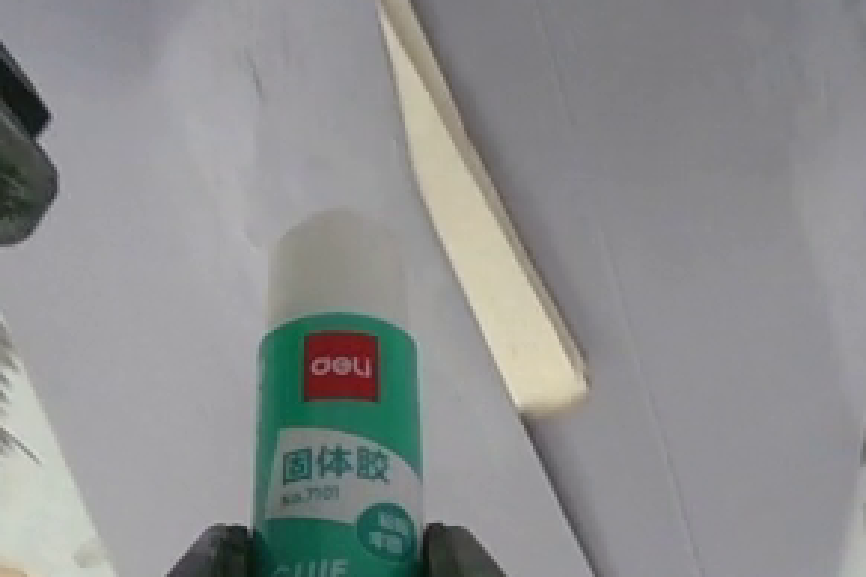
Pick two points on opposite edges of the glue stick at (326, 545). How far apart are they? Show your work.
Actual span ≈ 1.7 cm
Edges: (257, 545), (418, 545)
Span in pixels = 418 - 257 = 161 px
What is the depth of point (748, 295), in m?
0.226
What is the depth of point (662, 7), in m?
0.211
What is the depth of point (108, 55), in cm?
22.4
